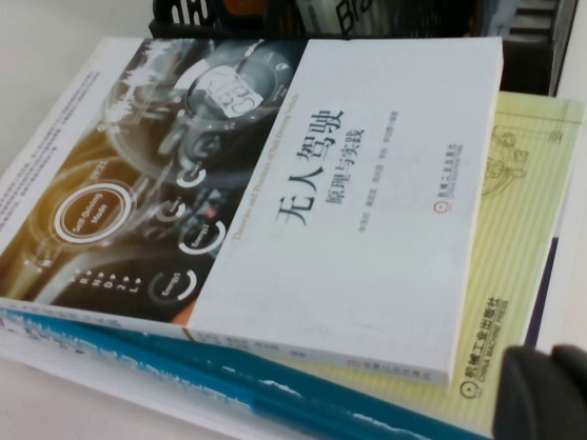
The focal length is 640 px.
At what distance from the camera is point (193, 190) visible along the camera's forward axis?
30.5 cm

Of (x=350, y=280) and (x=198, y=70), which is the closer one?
(x=350, y=280)

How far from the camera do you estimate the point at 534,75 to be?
1.100 ft

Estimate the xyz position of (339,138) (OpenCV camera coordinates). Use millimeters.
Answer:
(22, -39, 306)

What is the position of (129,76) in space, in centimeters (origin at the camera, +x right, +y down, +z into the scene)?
(-9.6, -8.4, 37.6)

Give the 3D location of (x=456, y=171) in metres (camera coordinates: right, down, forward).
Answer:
(0.071, -0.021, 0.277)

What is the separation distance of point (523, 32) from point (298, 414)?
9.79 inches

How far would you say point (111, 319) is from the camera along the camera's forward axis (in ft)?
0.89

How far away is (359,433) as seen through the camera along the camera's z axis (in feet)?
0.78

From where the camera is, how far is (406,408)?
0.23m

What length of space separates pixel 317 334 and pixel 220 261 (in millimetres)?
57

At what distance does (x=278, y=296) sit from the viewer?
25.6 centimetres

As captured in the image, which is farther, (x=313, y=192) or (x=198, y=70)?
(x=198, y=70)

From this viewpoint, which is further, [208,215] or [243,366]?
[208,215]

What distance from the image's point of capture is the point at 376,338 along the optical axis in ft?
0.77

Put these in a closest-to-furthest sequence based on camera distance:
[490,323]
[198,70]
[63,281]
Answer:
[490,323], [63,281], [198,70]

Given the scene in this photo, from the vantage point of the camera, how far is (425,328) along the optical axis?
23.4 centimetres

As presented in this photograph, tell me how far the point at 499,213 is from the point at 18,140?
1.308 feet

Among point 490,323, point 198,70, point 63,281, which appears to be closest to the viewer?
point 490,323

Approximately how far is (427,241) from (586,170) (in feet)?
0.40

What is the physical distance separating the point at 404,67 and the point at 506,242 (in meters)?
0.11

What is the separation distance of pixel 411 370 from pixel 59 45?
0.49 meters

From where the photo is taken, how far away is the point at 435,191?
0.27 metres
